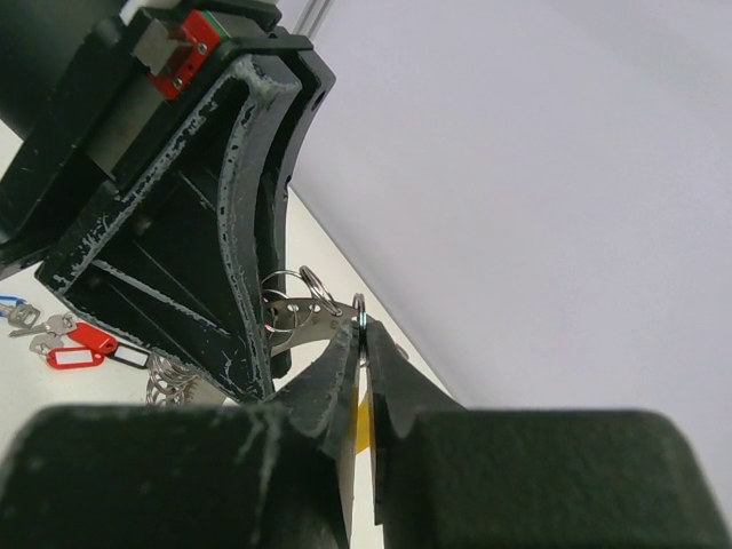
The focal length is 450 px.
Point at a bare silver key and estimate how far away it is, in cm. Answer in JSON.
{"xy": [60, 325], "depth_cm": 43.4}
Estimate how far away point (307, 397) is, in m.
0.083
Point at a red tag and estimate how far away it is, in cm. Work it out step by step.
Position in the image: (89, 336)
Edges: (75, 329), (115, 349)
Size in pixels = sqrt((115 - 75)**2 + (349 - 329)**2) = 45 px
True size ~ 4.2 cm
Distance = focal length * true size / size in pixels = 450 * 4.2 / 45 = 42.0 cm
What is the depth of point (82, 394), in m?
0.407
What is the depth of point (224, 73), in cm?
10.0
